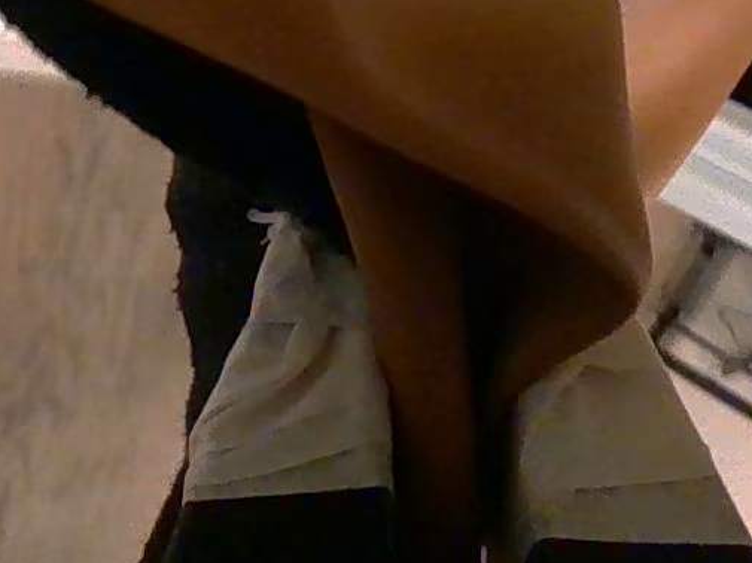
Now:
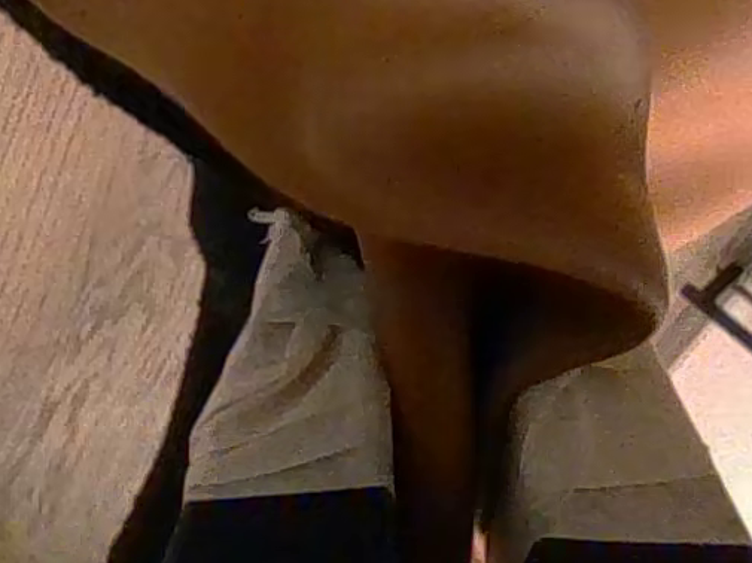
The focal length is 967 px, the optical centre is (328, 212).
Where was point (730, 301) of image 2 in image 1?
[675, 342]
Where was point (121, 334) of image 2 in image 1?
[32, 433]
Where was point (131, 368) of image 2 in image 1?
[47, 465]
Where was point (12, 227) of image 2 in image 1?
out of view
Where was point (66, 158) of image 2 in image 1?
out of view
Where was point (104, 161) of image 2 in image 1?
out of view
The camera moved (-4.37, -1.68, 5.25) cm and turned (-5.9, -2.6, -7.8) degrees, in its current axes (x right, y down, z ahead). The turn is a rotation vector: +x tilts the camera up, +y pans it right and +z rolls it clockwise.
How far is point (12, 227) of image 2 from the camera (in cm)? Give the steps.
In image 1: out of view, so can't triangulate
Depth by eye ≈ 36.7 cm
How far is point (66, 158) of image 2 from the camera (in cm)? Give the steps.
In image 1: out of view, so can't triangulate
Depth by eye ≈ 36.5 cm
